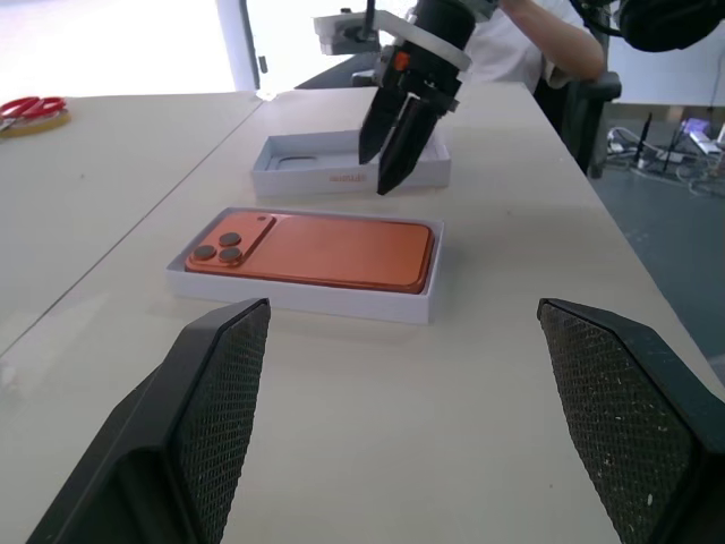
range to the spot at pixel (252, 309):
9.4 centimetres.
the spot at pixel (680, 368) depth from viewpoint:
6.6 centimetres.
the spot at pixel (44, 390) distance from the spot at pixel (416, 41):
30.3 centimetres.
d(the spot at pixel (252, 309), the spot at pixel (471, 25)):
28.5 centimetres.
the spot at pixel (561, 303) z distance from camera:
9.5 centimetres.
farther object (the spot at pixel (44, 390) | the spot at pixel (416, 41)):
The spot at pixel (416, 41).
